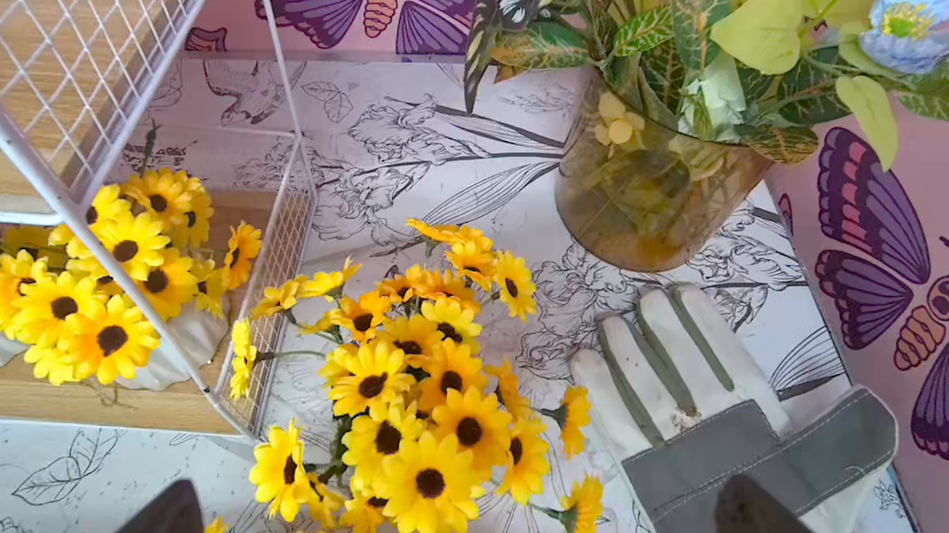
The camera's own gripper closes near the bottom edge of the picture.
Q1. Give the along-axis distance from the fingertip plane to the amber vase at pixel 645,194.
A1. 29.2 cm

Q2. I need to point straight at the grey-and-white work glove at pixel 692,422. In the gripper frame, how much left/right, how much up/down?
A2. 16.7 cm to the right / 20.9 cm down

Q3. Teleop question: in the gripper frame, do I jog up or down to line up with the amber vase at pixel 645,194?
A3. down

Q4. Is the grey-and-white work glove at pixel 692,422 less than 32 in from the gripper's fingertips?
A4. yes

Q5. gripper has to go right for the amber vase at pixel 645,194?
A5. yes

